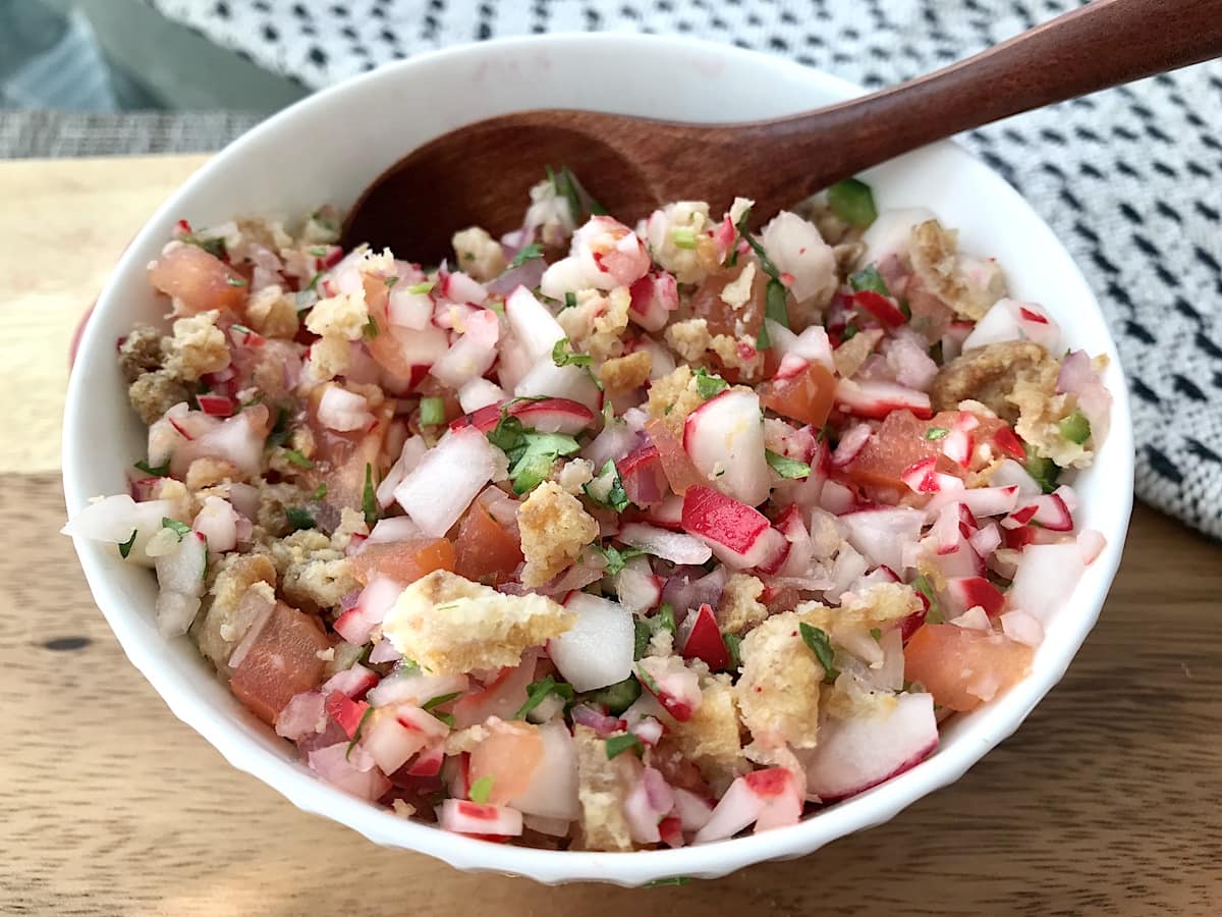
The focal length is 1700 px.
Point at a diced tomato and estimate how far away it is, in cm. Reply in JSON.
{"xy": [910, 447], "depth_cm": 23.8}
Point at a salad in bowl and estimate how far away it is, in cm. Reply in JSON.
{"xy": [607, 506], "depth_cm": 23.1}
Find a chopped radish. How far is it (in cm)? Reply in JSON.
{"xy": [870, 748], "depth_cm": 21.4}
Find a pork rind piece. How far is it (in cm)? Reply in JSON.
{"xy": [468, 624], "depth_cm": 20.8}
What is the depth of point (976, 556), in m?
0.229
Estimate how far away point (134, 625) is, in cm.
21.7
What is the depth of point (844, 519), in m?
0.236
